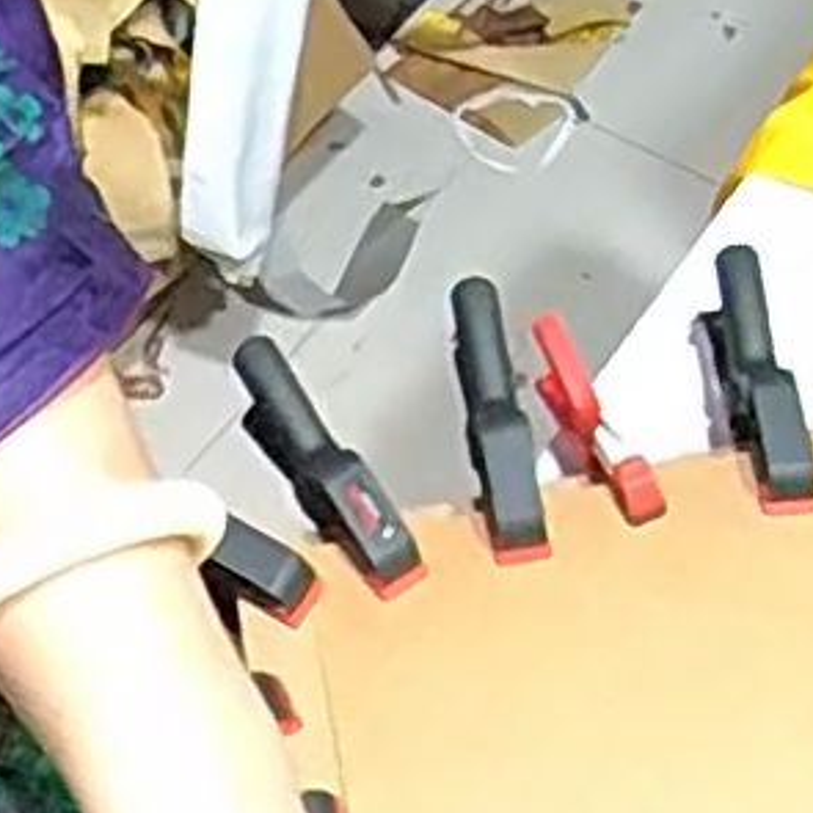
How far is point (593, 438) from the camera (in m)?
0.613
